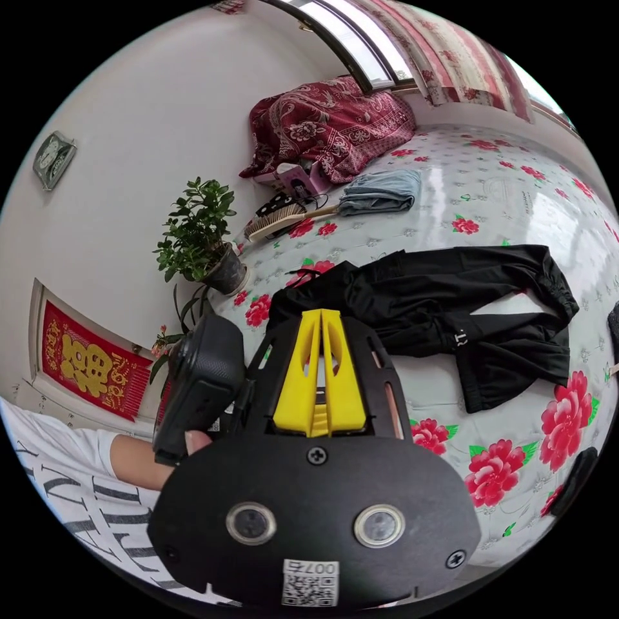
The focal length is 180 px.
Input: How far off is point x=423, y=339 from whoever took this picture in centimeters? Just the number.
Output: 29.9
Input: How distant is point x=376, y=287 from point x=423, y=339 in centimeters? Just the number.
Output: 16.0
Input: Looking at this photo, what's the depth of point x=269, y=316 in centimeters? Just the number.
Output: 54.0
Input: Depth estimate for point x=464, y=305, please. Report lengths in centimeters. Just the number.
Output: 29.9
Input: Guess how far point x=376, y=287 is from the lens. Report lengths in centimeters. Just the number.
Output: 39.9
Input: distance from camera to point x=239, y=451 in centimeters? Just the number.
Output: 4.5
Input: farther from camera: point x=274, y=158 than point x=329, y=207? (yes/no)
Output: yes
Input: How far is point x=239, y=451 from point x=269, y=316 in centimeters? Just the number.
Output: 50.8
